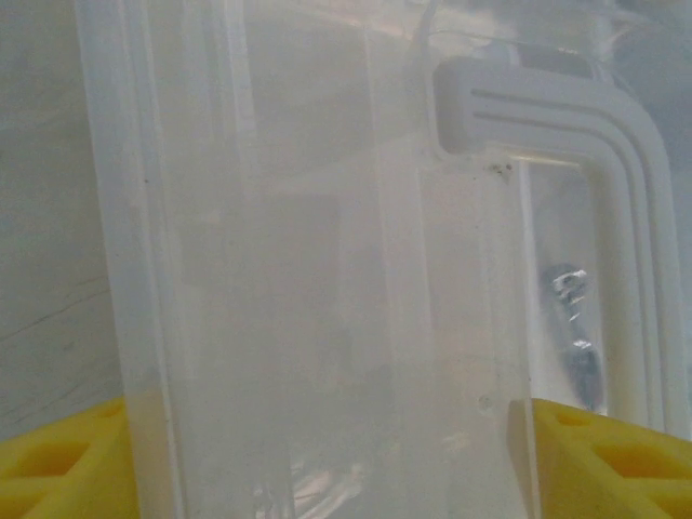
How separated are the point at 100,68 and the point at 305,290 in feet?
0.434

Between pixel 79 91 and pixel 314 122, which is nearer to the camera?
pixel 79 91

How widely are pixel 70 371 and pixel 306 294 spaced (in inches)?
4.19

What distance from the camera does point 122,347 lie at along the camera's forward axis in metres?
0.176

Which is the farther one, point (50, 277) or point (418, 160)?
point (418, 160)

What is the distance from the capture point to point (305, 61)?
22.0cm

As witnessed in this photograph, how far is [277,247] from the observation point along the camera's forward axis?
21.0 cm

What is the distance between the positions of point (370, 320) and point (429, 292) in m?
0.041

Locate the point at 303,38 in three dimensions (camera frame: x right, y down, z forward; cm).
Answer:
(-1.9, -11.5, 21.9)

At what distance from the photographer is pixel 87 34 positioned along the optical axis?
0.172 meters

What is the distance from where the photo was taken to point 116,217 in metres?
0.176

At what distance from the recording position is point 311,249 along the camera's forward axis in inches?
8.62

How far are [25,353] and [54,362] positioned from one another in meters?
0.010

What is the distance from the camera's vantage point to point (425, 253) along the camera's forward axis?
0.246m

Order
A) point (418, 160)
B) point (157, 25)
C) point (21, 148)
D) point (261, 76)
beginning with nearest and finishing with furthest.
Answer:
point (21, 148) < point (157, 25) < point (261, 76) < point (418, 160)

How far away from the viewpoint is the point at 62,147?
6.57 inches

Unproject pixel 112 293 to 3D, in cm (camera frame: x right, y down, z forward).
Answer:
(-9.5, 1.4, 17.6)

